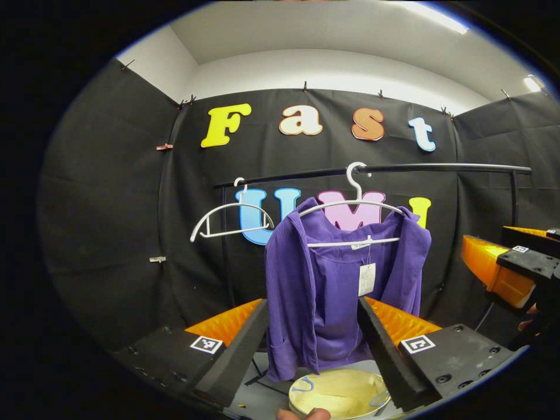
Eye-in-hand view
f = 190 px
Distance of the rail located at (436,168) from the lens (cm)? 24.9 centimetres.
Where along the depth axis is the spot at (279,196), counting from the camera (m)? 0.883 metres.
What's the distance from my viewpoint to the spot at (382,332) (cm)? 7.3 centimetres.
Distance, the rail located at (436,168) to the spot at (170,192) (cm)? 117.2 centimetres.
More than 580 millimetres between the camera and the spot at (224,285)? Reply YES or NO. YES.
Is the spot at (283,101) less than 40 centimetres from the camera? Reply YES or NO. NO.
